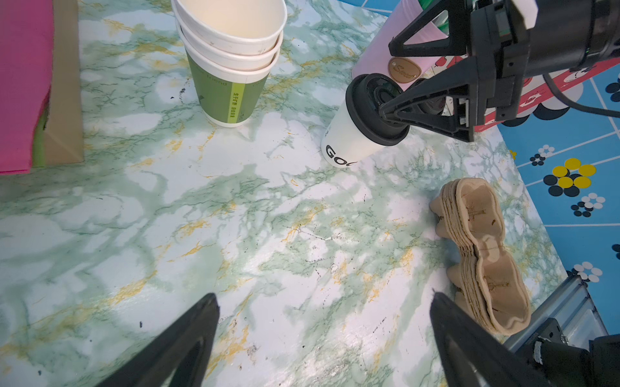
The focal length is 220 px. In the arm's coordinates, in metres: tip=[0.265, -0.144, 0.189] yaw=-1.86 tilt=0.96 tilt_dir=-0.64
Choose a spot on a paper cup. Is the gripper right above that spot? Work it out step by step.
Paper cup: pixel (229, 89)
Going straight down, the gripper lands at: (250, 291)
Error right in the picture ≈ -0.056 m
Error up in the picture ≈ 0.171 m
Picture right, in the arm's axes = (cos(yaw), sin(yaw)) = (cos(-1.86), sin(-1.86)) = (-0.285, -0.958)
Picture up, in the arm's axes = (-sin(yaw), cos(yaw)) = (0.958, -0.285)
Move = error right * picture right + error up * picture up = -0.056 * (-0.285, -0.958) + 0.171 * (0.958, -0.285) = (0.180, 0.005) m
New position = tip + move = (0.265, -0.144) + (0.180, 0.005) = (0.445, -0.139) m
Distance to move = sqrt(0.180^2 + 0.005^2) = 0.180 m
Lined up (within 0.02 m)? 0.180 >= 0.02, so no
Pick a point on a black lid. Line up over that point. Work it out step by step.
Black lid: pixel (373, 89)
Going straight down, the gripper lands at: (250, 291)
Error right in the picture ≈ 0.089 m
Error up in the picture ≈ 0.195 m
Picture right, in the arm's axes = (cos(yaw), sin(yaw)) = (cos(-1.86), sin(-1.86)) = (-0.285, -0.958)
Picture up, in the arm's axes = (-sin(yaw), cos(yaw)) = (0.958, -0.285)
Move = error right * picture right + error up * picture up = 0.089 * (-0.285, -0.958) + 0.195 * (0.958, -0.285) = (0.161, -0.141) m
New position = tip + move = (0.265, -0.144) + (0.161, -0.141) = (0.426, -0.285) m
Distance to move = sqrt(0.161^2 + (-0.141)^2) = 0.214 m
Lined up before moving (within 0.02 m)? 0.214 >= 0.02, so no
